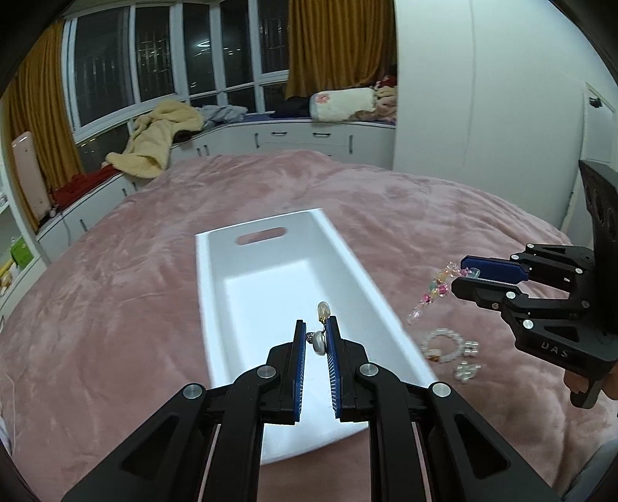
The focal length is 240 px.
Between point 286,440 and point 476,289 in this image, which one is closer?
point 476,289

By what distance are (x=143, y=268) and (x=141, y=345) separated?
18.7 centimetres

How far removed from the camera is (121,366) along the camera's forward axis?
0.806 ft

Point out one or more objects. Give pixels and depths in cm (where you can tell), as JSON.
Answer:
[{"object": "glossy pearl earring", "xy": [319, 342], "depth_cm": 11.6}, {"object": "pink bed", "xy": [135, 290], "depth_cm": 35.1}, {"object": "white plastic bin", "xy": [270, 270], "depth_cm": 39.8}, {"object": "colourful beaded bracelet", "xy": [432, 293]}]

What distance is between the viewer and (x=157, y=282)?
356mm

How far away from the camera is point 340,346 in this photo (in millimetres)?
96

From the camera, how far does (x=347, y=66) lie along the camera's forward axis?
1462mm

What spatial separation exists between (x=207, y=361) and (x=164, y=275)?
18.9cm

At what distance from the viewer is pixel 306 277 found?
1.289 feet

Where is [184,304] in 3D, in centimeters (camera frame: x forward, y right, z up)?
(33.4, -20.1, -6.0)

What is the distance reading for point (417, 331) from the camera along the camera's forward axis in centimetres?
31.3

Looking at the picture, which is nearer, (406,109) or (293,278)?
(293,278)

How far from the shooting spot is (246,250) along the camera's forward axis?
0.36m

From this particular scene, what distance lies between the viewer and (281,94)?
6.364 feet

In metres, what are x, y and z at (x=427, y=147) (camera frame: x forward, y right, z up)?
(1.018, 0.606, 0.619)

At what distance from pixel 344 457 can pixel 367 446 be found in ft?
0.09

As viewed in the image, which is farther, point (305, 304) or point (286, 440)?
point (305, 304)

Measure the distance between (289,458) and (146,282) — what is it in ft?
1.21
